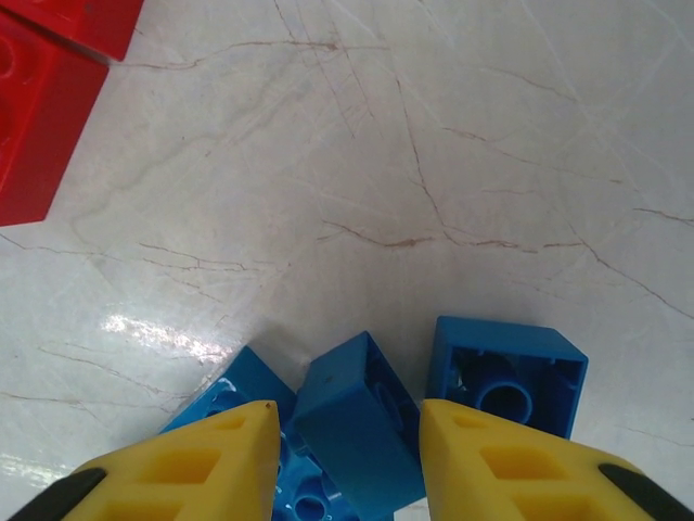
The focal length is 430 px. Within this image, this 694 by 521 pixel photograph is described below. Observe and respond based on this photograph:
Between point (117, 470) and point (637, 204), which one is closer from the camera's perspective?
point (117, 470)

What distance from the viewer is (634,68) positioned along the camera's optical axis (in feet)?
0.336

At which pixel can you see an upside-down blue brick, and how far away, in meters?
(504, 375), 0.097 meters

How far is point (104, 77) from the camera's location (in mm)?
112

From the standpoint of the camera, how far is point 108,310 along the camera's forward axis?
12.6cm

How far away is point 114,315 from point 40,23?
0.076 meters

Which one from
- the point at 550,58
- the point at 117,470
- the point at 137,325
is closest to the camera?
the point at 117,470

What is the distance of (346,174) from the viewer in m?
0.113

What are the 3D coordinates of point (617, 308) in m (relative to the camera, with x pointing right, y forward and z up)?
(0.075, 0.114, -0.013)

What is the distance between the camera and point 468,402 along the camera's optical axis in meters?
0.099

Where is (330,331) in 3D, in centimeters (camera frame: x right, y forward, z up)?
(-0.3, 12.2, -2.0)

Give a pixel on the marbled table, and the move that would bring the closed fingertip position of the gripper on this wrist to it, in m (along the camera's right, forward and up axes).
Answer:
[455, 164], offset (0.028, 0.017, 0.060)

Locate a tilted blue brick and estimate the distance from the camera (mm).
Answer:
(358,418), 93 mm

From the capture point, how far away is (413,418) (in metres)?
0.107

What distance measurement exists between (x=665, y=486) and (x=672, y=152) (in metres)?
0.095

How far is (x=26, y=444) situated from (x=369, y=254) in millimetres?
128

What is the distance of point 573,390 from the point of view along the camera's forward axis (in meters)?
0.095

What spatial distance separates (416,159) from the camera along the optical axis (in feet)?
0.363

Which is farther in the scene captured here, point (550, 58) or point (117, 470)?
point (550, 58)

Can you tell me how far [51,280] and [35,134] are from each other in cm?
4.6
